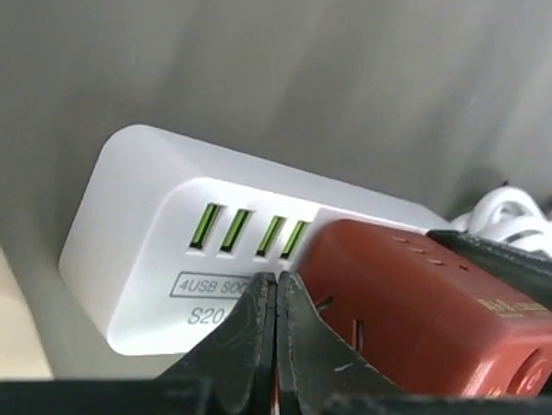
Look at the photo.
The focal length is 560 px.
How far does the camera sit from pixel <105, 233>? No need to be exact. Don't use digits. One hundred thirty millimetres.
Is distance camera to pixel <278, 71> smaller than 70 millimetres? Nope.
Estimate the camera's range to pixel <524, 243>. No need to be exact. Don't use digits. Two hundred forty-five millimetres.
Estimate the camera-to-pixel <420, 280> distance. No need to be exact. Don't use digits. One hundred forty-one millimetres.
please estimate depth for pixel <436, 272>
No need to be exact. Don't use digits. One hundred forty-five millimetres.
